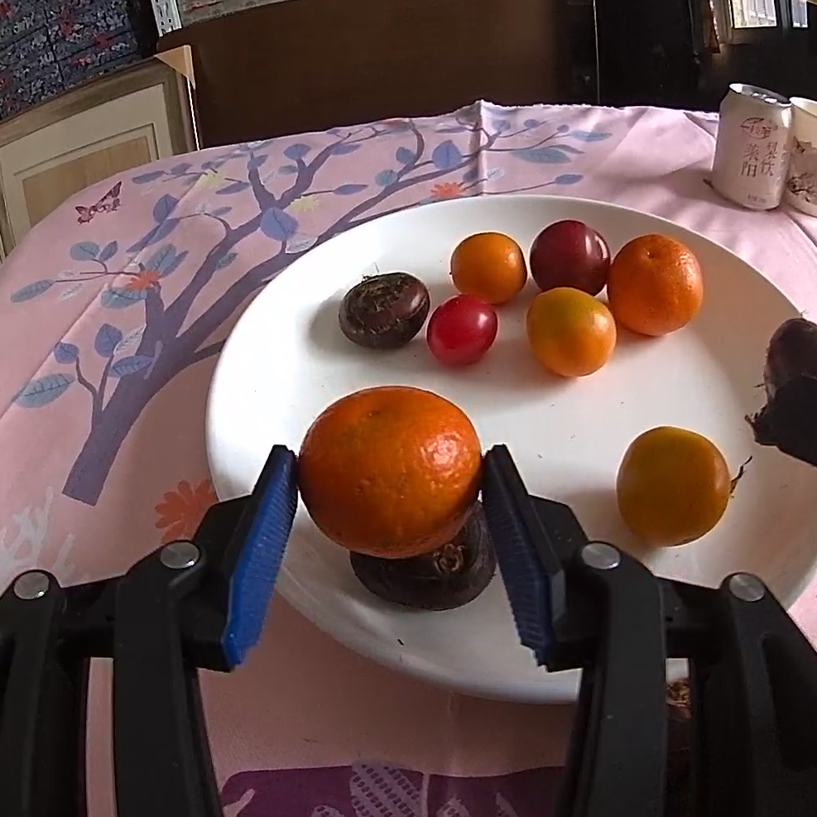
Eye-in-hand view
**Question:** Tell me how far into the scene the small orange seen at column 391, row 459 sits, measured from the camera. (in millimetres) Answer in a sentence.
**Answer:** From where the picture was taken, the small orange seen at column 391, row 459 is about 106 millimetres away.

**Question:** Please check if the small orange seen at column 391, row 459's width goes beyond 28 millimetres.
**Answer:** yes

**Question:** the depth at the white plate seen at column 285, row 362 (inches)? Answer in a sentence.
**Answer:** The white plate seen at column 285, row 362 lies at roughly 8.5 inches from the camera.

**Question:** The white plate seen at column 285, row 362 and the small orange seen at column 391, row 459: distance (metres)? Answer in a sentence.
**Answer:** The direct distance between the white plate seen at column 285, row 362 and the small orange seen at column 391, row 459 works out to 0.119 metres.

